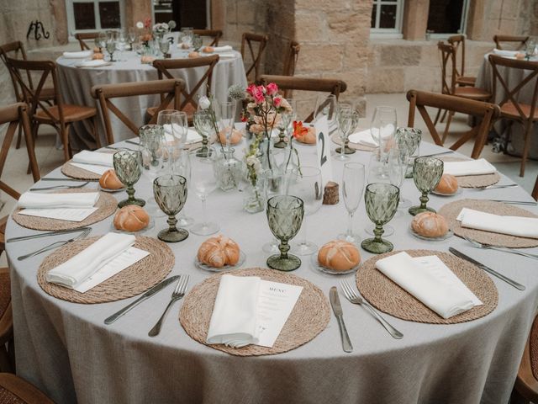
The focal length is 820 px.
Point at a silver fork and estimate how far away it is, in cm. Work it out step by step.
Position in the image: (55, 245)
Endpoints: (18, 259), (91, 231)
Apparent span = sqrt((91 - 18)^2 + (259 - 231)^2) = 78 px
Physical span: about 20.3 cm
Depth = focal length * physical span / apparent span = 820 * 20.3 / 78 = 213.4 cm
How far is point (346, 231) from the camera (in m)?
2.12
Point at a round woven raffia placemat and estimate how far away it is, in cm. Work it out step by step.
Position in the image: (290, 333)
Endpoints: (179, 313), (329, 315)
Apparent span = sqrt((329 - 179)^2 + (315 - 313)^2) = 150 px
Physical span: about 32.2 cm
Depth = focal length * physical span / apparent span = 820 * 32.2 / 150 = 176.0 cm
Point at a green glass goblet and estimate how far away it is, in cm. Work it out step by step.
Position in the image: (284, 229)
Endpoints: (283, 270), (285, 195)
Apparent span = sqrt((285 - 283)^2 + (270 - 195)^2) = 75 px
Physical span: about 17.3 cm
Depth = focal length * physical span / apparent span = 820 * 17.3 / 75 = 189.1 cm
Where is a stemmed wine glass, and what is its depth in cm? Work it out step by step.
Position in the image: (309, 200)
Endpoints: (305, 254), (309, 167)
Apparent span = sqrt((309 - 305)^2 + (254 - 167)^2) = 87 px
Physical span: about 23.0 cm
Depth = focal length * physical span / apparent span = 820 * 23.0 / 87 = 216.8 cm
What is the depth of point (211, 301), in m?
1.80
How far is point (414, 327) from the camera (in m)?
1.73
